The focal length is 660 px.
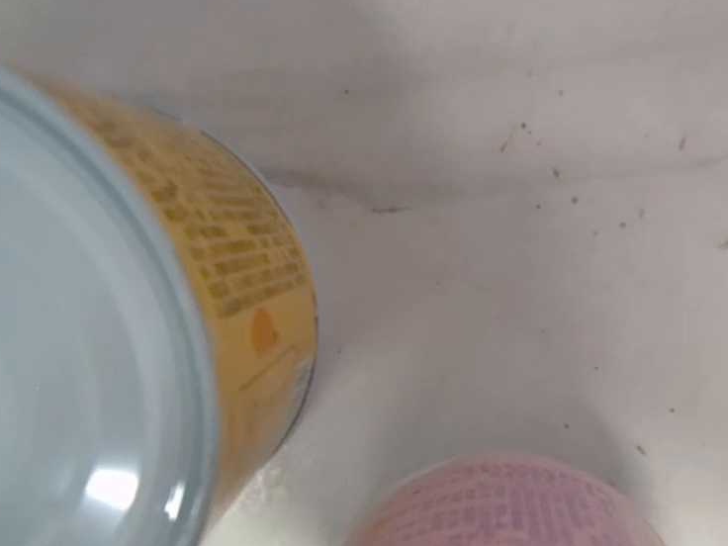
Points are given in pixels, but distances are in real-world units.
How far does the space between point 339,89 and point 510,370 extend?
0.059m

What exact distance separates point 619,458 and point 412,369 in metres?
0.047

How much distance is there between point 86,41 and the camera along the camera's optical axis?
5.49 inches

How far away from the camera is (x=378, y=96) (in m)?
0.132

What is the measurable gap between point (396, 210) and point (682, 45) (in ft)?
0.200

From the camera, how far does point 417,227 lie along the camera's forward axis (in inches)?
5.22

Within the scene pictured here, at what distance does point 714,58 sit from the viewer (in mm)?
122

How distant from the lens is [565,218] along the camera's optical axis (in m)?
0.128

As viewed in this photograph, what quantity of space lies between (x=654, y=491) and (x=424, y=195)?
0.075 metres

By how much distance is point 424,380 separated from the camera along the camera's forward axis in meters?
0.134

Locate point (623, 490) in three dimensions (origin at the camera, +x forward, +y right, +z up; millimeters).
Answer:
(130, 55, -43)

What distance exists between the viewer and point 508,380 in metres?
0.132

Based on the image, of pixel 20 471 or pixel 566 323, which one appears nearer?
pixel 20 471

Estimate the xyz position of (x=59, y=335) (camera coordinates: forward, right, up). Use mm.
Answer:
(81, -32, -7)

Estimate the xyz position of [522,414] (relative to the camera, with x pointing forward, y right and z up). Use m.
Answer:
(0.132, 0.033, -0.027)

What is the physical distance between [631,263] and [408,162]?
0.047 meters

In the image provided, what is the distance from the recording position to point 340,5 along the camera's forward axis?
0.132 m

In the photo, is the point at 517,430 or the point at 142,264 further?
the point at 517,430

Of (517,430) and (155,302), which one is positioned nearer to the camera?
(155,302)

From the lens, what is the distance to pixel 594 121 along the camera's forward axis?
12.6 centimetres

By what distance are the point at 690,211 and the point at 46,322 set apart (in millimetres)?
108
